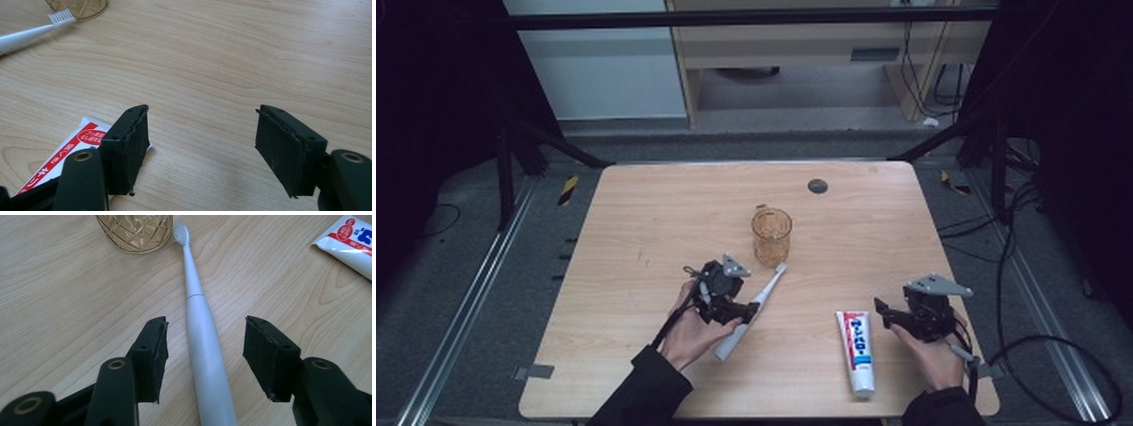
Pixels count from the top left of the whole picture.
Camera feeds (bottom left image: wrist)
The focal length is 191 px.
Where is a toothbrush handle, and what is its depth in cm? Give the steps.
Location: (206, 356)
Edges: (186, 328), (214, 322)
Apparent span = sqrt((214 - 186)^2 + (328 - 322)^2) = 29 px
Actual span ≈ 2.3 cm
Depth = focal length * actual span / apparent span = 191 * 2.3 / 29 = 15.1 cm
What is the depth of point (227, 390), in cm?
13.9
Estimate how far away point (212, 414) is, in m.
0.131
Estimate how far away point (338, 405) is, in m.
0.051
